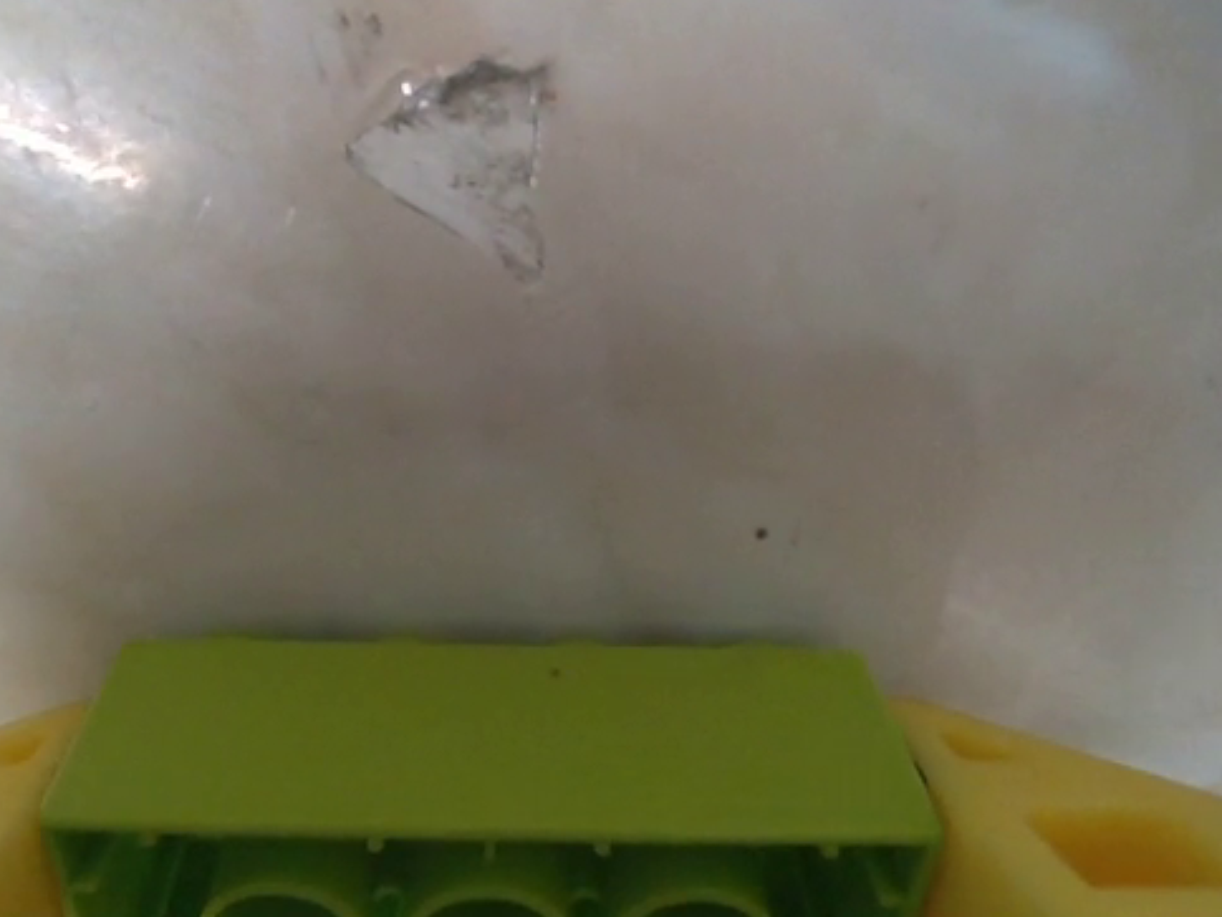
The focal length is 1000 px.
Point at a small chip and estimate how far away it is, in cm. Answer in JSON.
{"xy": [465, 165], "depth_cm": 7.1}
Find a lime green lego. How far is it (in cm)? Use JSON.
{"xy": [486, 749], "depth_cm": 7.5}
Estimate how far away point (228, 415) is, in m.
0.081
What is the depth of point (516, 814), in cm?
7.1
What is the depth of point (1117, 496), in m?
0.084
